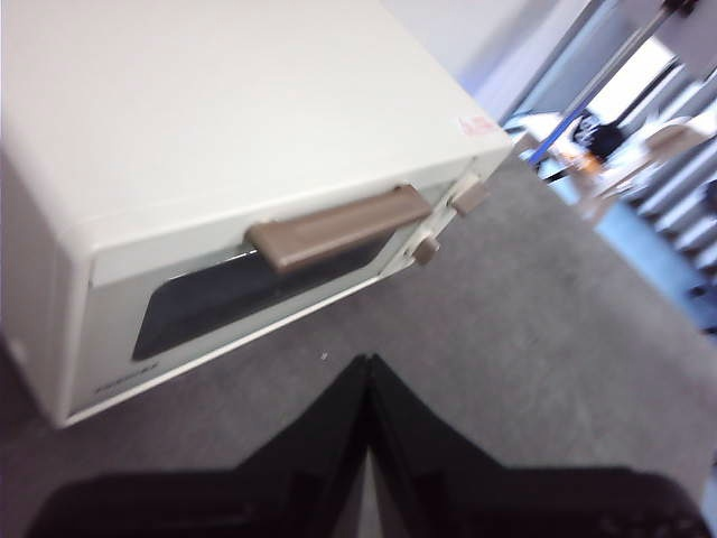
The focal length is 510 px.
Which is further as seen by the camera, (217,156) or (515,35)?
(515,35)

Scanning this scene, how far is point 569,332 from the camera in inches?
26.07

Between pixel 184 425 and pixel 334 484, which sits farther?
pixel 184 425

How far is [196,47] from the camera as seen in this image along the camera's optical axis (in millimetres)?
298

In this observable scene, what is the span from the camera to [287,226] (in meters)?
0.26

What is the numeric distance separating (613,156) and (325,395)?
202.8cm

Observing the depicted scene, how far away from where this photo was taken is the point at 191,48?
0.966 feet

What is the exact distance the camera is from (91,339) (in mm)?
251

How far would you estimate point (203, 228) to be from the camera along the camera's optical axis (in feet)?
0.75

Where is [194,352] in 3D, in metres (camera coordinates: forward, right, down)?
(0.359, -0.122, 0.058)

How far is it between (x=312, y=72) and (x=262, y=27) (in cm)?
4.7

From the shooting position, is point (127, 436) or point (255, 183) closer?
point (255, 183)

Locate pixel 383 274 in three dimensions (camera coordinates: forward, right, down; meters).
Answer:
(0.511, 0.017, 0.004)

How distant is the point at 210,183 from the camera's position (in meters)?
0.24

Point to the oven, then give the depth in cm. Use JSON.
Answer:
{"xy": [223, 167], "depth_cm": 24.8}

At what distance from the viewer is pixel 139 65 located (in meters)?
0.26

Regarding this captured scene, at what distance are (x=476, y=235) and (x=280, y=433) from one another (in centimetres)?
63.9

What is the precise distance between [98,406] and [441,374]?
1.018ft

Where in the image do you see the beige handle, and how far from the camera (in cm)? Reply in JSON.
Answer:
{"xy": [335, 228], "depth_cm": 28.0}
